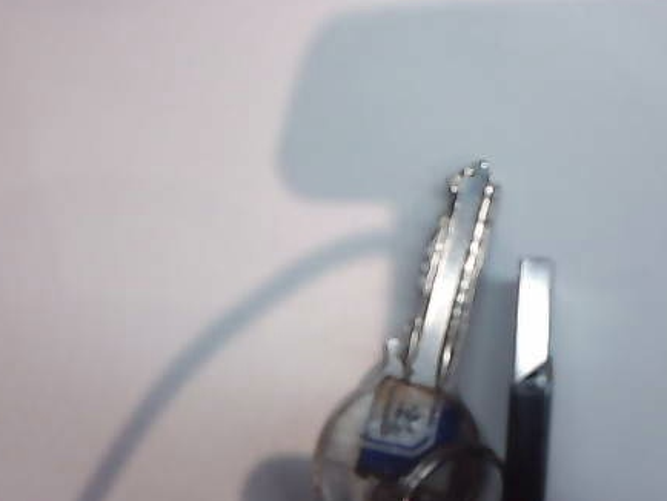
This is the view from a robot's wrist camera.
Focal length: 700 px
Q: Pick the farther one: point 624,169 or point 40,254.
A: point 40,254
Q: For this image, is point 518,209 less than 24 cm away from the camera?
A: Yep
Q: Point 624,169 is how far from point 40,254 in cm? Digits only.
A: 9.5
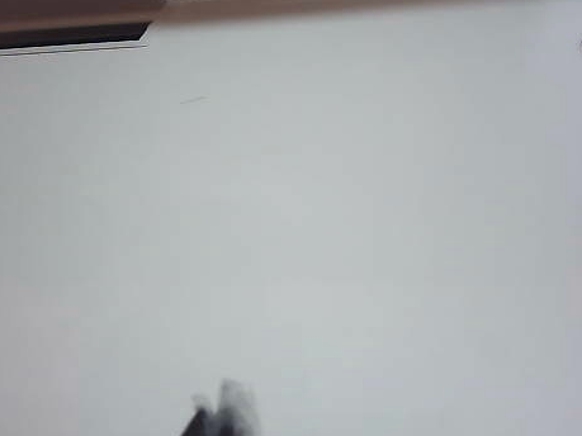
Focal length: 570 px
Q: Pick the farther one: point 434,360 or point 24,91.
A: point 24,91
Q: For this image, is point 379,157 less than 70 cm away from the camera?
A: Yep
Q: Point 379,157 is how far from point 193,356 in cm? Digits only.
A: 18.0
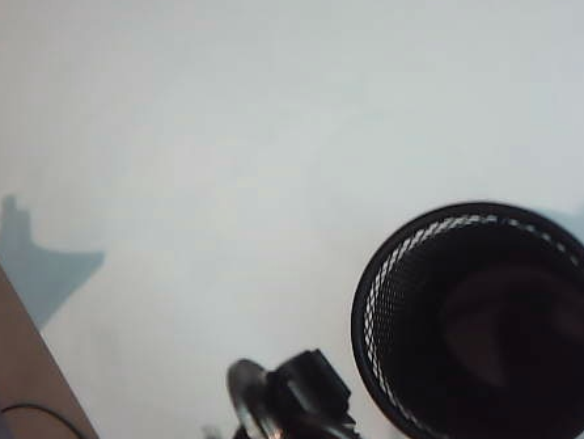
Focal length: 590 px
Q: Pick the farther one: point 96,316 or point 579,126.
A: point 96,316
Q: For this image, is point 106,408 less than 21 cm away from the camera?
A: Nope
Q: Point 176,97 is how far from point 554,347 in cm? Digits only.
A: 31.4
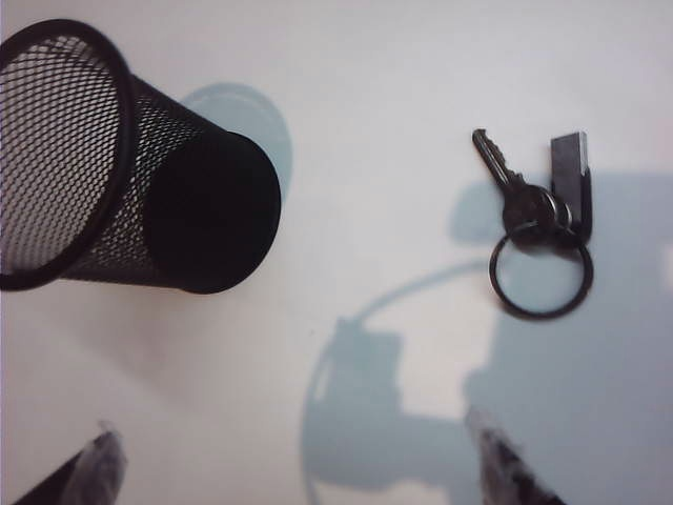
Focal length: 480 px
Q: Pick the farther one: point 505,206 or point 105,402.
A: point 105,402
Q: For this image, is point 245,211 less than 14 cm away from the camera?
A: Nope
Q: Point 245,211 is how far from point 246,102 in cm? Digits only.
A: 6.2
